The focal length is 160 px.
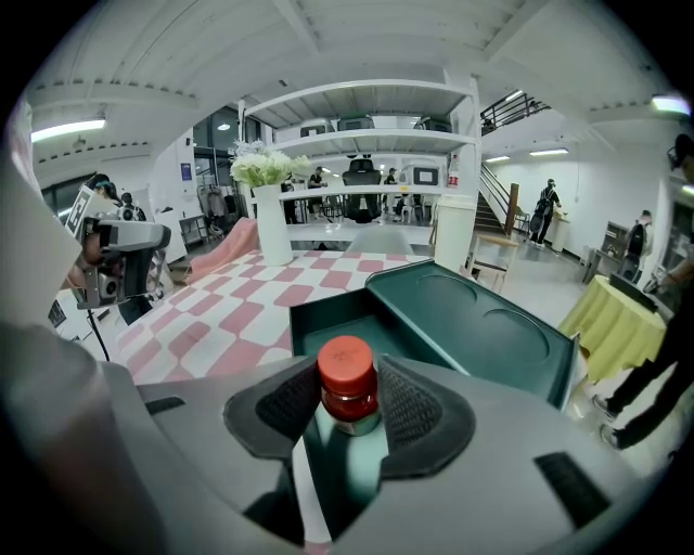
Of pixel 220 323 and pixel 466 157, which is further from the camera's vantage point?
pixel 466 157

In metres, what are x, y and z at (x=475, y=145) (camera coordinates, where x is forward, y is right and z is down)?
(0.849, 0.961, -0.983)

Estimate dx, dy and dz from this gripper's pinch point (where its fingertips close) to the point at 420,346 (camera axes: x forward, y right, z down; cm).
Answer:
(4.3, 7.9, 1.9)

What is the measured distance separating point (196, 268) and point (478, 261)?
257.7cm

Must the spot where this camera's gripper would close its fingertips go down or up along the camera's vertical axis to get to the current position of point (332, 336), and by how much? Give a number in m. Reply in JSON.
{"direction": "down", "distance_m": 0.035}

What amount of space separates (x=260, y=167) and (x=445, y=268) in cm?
46.2

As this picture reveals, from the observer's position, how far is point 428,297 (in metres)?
0.193

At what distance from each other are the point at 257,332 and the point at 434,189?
1400mm

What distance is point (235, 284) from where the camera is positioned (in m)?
0.394

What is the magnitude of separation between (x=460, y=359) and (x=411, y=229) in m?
1.786

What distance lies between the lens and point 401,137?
1.005 metres

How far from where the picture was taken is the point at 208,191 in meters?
3.302

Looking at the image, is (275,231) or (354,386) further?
(275,231)

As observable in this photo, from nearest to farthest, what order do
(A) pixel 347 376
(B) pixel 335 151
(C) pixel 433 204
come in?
(A) pixel 347 376 → (B) pixel 335 151 → (C) pixel 433 204

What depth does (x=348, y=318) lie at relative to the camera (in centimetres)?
24.3

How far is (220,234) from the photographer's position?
3.810 m

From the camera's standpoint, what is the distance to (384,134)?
38.19 inches

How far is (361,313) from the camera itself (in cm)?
24.7

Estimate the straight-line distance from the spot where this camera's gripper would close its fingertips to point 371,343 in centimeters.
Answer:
11.7

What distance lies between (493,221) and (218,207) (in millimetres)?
7563

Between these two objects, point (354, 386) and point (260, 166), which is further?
point (260, 166)

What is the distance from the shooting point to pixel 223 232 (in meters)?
3.994

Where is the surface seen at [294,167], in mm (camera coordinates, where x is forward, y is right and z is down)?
(376, -145, -287)

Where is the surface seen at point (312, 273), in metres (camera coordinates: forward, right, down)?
(0.430, -0.096, -0.004)

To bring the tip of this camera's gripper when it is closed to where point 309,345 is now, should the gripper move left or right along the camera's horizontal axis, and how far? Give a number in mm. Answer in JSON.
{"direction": "left", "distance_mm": 48}

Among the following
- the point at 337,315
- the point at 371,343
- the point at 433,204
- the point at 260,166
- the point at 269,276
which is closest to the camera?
the point at 371,343

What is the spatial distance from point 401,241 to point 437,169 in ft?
3.133
